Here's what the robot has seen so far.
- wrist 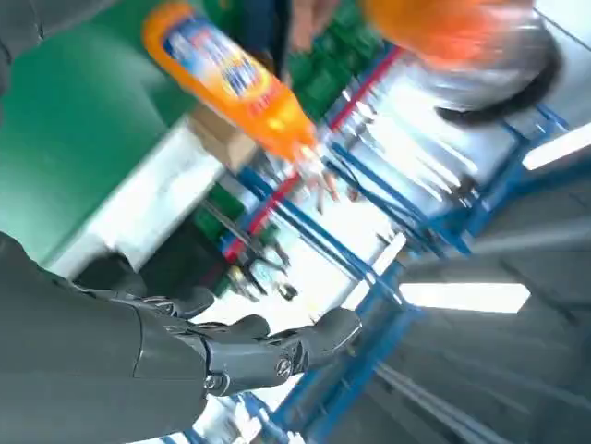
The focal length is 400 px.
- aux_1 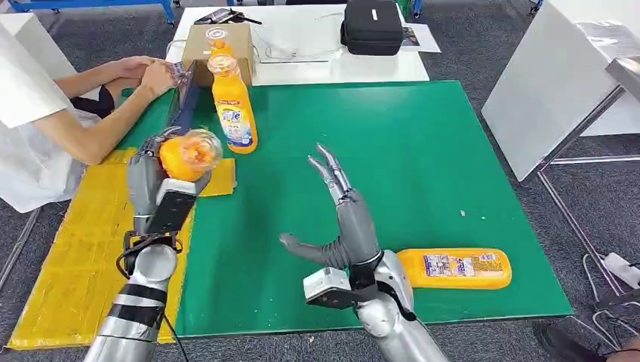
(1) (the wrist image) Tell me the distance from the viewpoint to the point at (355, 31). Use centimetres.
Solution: 323.1 centimetres
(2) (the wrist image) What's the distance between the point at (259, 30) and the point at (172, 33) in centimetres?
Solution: 31.0 centimetres
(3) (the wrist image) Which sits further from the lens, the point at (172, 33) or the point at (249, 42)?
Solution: The point at (249, 42)
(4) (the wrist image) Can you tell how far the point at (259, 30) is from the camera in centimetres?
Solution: 79.8 centimetres
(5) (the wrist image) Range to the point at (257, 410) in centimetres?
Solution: 280.7 centimetres
